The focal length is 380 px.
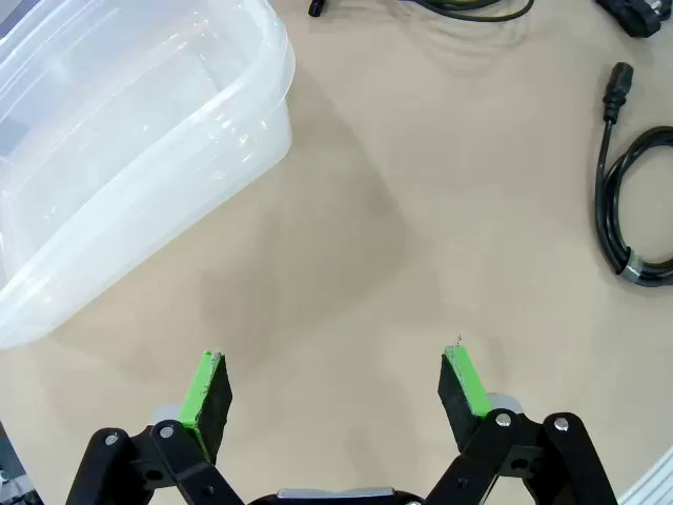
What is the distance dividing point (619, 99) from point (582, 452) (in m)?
0.27

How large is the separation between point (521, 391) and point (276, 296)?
0.584 ft

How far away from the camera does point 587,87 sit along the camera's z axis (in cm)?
23.9

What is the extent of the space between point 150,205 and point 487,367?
0.22 m

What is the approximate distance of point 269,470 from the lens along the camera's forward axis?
0.24 m

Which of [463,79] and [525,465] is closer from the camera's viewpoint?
[525,465]

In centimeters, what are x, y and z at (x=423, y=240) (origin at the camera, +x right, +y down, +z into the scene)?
(5.7, -1.2, 24.3)

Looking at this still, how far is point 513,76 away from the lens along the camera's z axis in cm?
24.7

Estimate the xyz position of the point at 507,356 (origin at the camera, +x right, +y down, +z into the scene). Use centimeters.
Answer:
(11.4, 6.4, 22.8)

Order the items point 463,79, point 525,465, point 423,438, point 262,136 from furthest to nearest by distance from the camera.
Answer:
1. point 463,79
2. point 423,438
3. point 262,136
4. point 525,465

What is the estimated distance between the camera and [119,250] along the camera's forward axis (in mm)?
204

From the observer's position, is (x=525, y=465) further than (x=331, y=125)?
No

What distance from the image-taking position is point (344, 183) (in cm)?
25.3

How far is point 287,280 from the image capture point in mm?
250

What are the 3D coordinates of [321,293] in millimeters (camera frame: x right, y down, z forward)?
(-9, 22, 247)

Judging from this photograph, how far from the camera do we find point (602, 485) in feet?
0.21

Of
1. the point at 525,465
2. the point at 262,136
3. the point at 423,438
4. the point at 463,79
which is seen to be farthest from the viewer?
the point at 463,79

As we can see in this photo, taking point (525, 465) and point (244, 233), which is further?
point (244, 233)

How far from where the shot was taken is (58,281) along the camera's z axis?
167 millimetres

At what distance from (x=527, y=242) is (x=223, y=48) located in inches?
10.67

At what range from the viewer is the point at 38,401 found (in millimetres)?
267

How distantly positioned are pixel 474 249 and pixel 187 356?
0.693 feet

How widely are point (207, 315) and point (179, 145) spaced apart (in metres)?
0.14
